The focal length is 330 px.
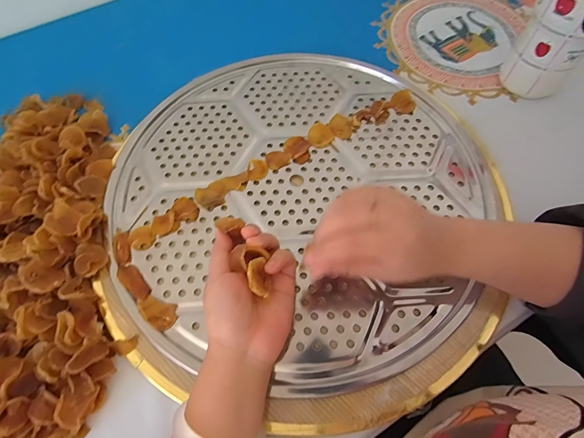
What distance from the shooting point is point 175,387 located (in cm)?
30.8

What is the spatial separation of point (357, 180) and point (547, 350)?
1.189ft

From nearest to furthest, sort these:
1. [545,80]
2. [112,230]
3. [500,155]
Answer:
1. [112,230]
2. [545,80]
3. [500,155]

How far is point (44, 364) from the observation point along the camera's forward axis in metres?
0.30

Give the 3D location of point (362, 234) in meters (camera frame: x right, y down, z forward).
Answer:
(0.051, 0.011, 0.234)

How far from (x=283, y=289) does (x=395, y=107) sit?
0.31 m

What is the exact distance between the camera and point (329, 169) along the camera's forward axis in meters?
0.41

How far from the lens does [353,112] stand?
1.476 feet

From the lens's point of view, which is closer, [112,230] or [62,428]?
[62,428]

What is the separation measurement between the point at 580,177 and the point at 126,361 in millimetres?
1080

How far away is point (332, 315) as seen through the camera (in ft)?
1.09

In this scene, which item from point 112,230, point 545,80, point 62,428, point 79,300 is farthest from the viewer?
point 545,80

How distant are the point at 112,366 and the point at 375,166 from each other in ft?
1.19

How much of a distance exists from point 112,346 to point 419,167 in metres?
0.40

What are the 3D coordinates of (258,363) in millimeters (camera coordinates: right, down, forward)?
(-27, 116, 262)

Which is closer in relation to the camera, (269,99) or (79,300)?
(79,300)

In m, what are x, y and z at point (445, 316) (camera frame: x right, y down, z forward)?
(0.155, 0.099, 0.329)

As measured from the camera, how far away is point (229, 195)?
1.291 ft

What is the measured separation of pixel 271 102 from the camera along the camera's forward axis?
462 millimetres

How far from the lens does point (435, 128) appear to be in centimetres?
43.6

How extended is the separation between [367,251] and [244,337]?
0.12 metres

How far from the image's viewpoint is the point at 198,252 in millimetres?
363
